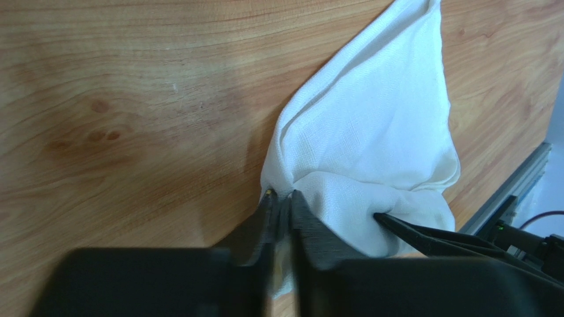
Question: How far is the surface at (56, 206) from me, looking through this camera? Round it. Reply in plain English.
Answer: 10 centimeters.

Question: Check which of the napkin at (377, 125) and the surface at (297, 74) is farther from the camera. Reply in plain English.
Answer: It's the napkin at (377, 125).

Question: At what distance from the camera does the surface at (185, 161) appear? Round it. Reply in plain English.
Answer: 13 centimeters or so.

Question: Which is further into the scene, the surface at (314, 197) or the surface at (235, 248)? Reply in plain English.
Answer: The surface at (314, 197), it's more distant.

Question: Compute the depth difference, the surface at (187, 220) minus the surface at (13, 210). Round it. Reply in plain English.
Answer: Depth difference is 4 centimeters.

